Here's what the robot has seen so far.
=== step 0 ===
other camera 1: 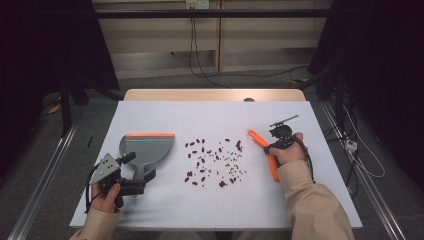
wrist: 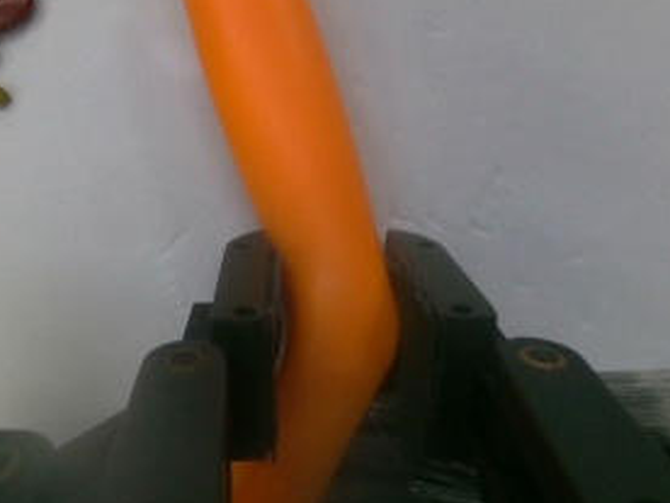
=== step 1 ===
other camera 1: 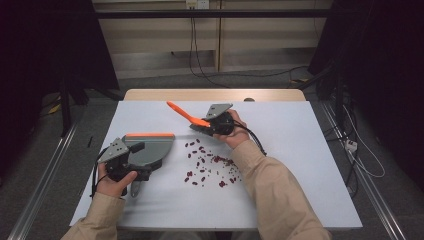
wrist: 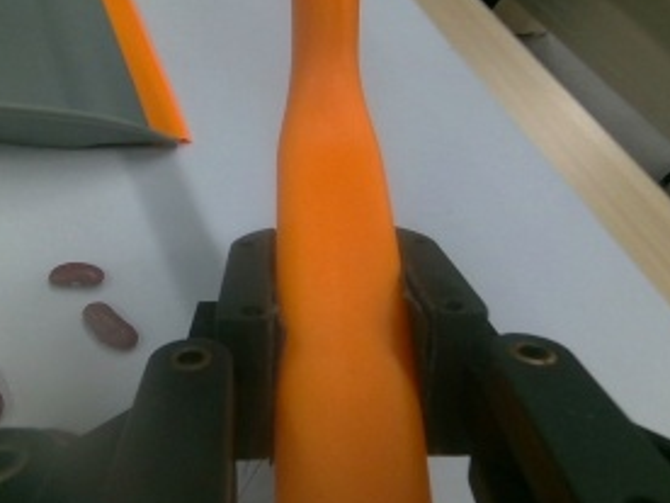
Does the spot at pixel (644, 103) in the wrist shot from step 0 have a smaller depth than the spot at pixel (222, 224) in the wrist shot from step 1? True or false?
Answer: true
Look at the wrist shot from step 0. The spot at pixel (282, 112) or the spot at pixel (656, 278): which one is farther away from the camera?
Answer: spot at pixel (656, 278)
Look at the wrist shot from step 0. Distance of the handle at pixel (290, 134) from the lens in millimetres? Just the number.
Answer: 81
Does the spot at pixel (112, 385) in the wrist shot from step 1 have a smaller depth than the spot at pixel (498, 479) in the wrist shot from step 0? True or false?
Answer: false
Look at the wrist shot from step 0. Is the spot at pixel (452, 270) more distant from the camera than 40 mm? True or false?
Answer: true
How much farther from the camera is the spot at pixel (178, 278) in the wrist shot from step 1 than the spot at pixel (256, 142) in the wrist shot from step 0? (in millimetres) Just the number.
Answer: 83
